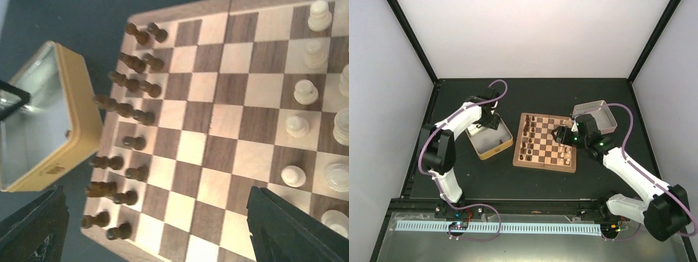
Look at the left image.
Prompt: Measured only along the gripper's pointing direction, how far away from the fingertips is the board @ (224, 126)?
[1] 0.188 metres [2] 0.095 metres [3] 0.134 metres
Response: [3] 0.134 metres

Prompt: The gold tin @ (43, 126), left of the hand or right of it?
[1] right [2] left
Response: [2] left

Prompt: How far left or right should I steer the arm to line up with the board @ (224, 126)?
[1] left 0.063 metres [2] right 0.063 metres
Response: [2] right 0.063 metres

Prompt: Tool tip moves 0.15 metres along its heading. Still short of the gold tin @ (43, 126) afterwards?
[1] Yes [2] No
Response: [1] Yes

